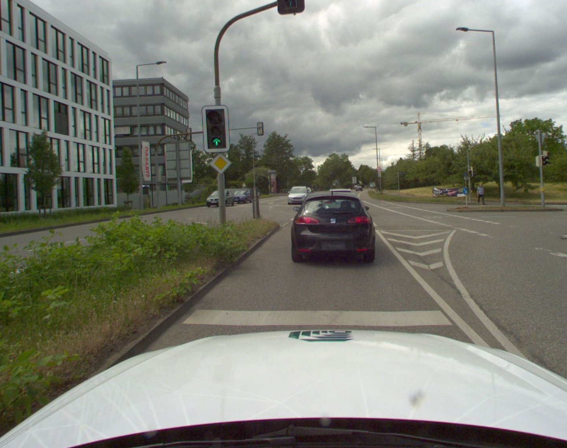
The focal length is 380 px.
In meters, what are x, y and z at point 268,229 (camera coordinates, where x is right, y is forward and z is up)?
(-0.46, 12.86, -0.16)

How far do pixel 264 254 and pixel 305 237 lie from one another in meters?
2.05

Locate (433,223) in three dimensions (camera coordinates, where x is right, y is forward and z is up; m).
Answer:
(6.15, 15.20, 0.04)

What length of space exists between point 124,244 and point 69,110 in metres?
39.2

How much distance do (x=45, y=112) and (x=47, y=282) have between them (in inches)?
1490

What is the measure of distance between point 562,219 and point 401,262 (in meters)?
11.6

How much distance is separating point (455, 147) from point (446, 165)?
8.00 ft

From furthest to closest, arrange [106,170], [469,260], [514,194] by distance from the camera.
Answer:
[106,170] → [514,194] → [469,260]

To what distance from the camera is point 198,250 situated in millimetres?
7007

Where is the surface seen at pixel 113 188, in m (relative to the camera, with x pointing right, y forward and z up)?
(-20.04, 47.59, 4.31)

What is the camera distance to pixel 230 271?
7.24m

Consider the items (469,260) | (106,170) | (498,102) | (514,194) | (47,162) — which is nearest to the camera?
(469,260)

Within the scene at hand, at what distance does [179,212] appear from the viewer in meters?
28.4

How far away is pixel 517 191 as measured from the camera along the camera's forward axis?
3989 cm

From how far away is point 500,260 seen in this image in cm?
755

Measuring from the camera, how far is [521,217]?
16488mm

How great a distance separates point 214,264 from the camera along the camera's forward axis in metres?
6.88

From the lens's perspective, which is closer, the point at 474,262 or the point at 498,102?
the point at 474,262

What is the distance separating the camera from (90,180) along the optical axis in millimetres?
43329

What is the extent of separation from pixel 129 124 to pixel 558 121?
6513cm

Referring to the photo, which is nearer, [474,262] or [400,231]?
[474,262]

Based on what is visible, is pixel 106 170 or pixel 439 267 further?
pixel 106 170

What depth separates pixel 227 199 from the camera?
3449 cm
